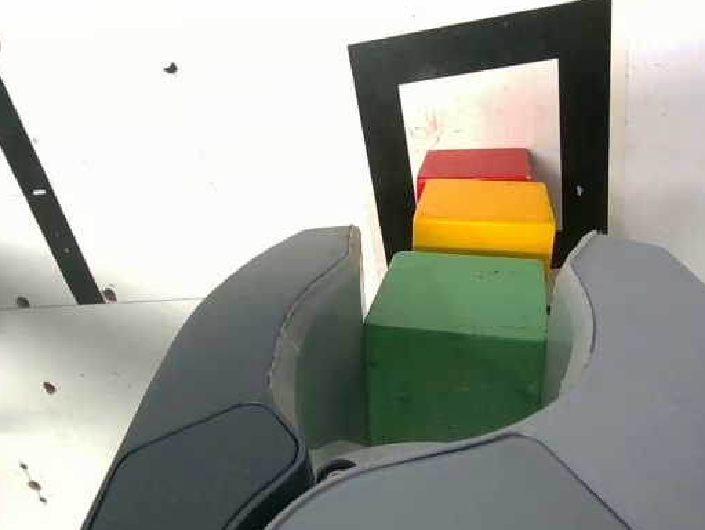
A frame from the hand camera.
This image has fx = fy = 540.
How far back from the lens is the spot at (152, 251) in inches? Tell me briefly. 11.3 inches or so.
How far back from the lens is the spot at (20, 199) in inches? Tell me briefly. 11.4 inches or so.
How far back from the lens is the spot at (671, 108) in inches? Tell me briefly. 7.9 inches or so.
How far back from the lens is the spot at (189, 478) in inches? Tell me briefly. 2.6 inches or so.
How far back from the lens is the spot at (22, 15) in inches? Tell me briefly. 9.6 inches or so.
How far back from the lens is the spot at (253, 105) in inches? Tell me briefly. 9.4 inches or so.
